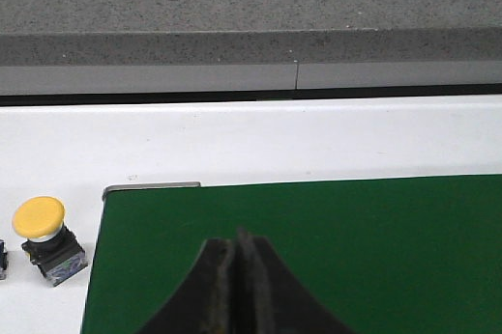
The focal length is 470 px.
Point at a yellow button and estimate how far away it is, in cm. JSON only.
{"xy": [40, 215], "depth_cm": 36.1}
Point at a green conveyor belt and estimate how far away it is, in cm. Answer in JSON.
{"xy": [427, 264], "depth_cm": 33.4}
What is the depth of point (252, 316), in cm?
8.3
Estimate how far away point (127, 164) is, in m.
0.496
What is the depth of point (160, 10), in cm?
52.3
